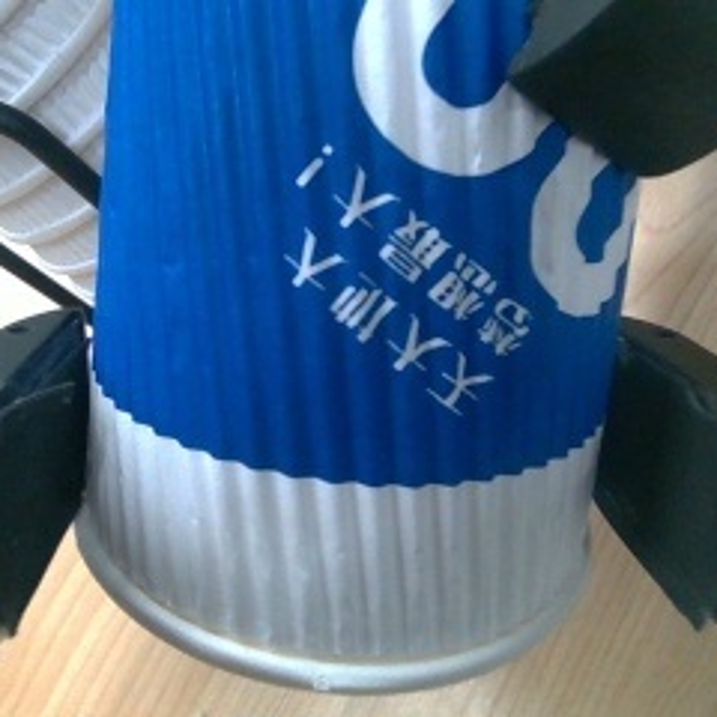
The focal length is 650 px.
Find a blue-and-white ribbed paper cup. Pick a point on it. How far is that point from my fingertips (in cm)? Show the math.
Where the fingertips would meet: at (321, 330), depth ≈ 10.8 cm
Blue-and-white ribbed paper cup: at (368, 225), depth ≈ 6.2 cm
Ahead = object depth - fingertip depth = 6.2 - 10.8 = -4.6 cm
Right of the fingertips ≈ 0.3 cm
Down from the fingertips ≈ -0.8 cm
Straight-line distance = √(ahead² + right² + down²) = √((-4.6)² + 0.3² + (-0.8)²) = 4.7 cm
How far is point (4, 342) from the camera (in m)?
0.090
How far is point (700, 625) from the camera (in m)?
0.078
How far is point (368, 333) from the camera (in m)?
0.065
